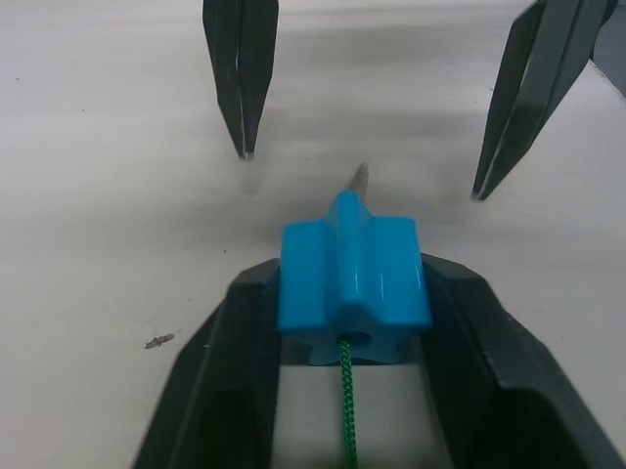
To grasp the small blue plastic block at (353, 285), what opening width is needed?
3.0 cm
